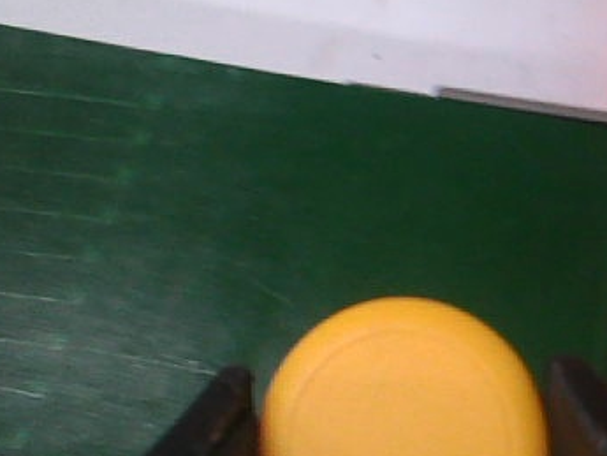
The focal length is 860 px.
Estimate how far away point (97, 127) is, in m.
0.304
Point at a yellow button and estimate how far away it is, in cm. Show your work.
Location: (405, 442)
Endpoints: (261, 451), (546, 451)
Span in pixels = 546 - 261 = 285 px
Real span: about 3.5 cm
Depth = focal length * real span / span in pixels = 860 * 3.5 / 285 = 10.6 cm
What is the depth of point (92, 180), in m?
0.296
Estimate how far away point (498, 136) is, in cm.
30.2
